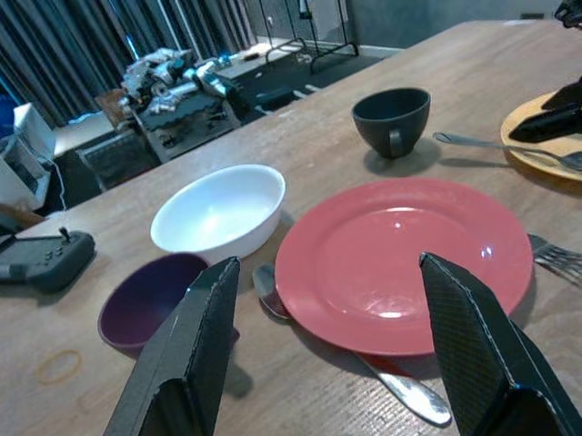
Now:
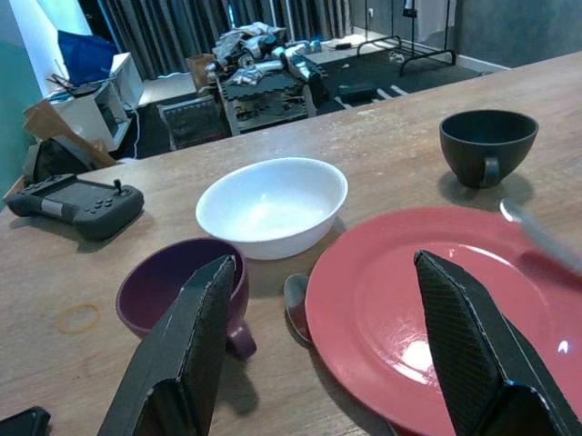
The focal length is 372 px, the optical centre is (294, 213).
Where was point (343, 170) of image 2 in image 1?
[278, 169]
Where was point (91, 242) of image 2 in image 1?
[50, 294]
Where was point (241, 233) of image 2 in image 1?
[199, 244]
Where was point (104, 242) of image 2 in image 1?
[63, 290]
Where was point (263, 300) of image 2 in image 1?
hidden
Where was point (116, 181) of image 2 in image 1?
[62, 229]
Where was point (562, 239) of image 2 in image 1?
[468, 182]
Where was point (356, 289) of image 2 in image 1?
[314, 265]
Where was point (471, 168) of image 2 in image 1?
[385, 141]
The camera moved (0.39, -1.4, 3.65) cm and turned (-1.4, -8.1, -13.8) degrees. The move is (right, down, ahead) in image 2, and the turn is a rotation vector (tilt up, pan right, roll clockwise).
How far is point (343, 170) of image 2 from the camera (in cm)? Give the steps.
In image 1: (278, 169)
Lens distortion: small
With the camera's turn undone = (278, 169) rotated by (1.4, 8.1, 13.8) degrees = (342, 163)
Parallax in y = 163 − 170 = -7 px, too small to triangulate
Depth ≈ 51.2 cm
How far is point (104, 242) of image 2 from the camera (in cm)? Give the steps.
In image 1: (63, 290)
Lens distortion: small
With the camera's turn undone = (63, 290) rotated by (1.4, 8.1, 13.8) degrees = (121, 228)
Parallax in x = 121 − 104 = 17 px
Pixels from centre = 121 − 294 = -173 px
Depth = (focal length × move right − pixels from centre × move ahead) / parallax = (372 × 0.39 − (-173) × 3.65) / 17 = (145.08 − (-631.45)) / 17 = 776.53 / 17 = 45.7 cm
